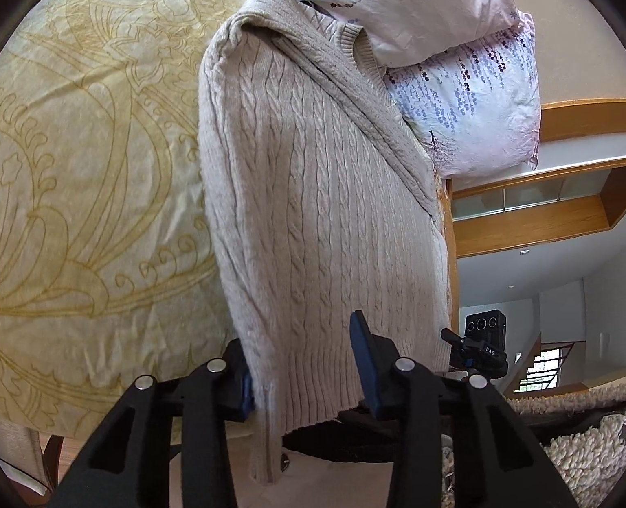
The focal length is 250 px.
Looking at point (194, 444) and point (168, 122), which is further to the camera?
point (168, 122)

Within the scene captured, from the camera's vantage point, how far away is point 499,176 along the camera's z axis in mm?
754

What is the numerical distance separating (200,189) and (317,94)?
6.43 inches

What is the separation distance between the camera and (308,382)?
136mm

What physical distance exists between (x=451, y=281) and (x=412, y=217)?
0.305m

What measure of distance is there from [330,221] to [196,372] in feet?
0.452

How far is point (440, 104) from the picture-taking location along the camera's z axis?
419 millimetres

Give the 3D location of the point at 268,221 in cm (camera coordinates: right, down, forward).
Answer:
(-2.4, -1.8, 13.3)

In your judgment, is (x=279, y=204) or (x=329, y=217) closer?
(x=279, y=204)

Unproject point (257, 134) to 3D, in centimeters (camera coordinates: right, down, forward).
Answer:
(-3.3, -7.1, 13.3)

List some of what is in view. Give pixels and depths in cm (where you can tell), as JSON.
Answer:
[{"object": "fluffy cream fleece garment", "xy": [587, 461]}, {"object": "yellow patterned bed sheet", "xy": [90, 175]}, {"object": "floral pillow", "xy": [469, 94], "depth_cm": 37.0}, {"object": "beige cable-knit sweater", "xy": [310, 203]}]

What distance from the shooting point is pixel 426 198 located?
1.395ft

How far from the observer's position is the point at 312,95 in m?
0.195

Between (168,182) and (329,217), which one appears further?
(329,217)

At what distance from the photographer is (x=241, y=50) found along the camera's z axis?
0.131 metres

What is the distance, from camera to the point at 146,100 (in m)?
0.087

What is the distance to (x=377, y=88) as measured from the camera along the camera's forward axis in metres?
0.380

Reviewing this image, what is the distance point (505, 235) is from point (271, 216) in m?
2.070
